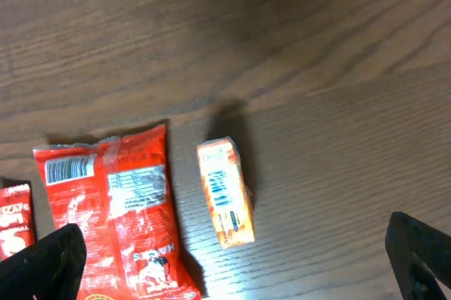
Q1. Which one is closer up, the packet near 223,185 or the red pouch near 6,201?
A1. the packet

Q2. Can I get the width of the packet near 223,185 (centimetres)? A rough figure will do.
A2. 3cm

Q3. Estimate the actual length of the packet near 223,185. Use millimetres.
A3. 76mm

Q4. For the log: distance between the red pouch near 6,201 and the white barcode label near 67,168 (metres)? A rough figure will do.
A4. 0.08m

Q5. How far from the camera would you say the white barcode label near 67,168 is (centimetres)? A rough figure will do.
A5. 24cm

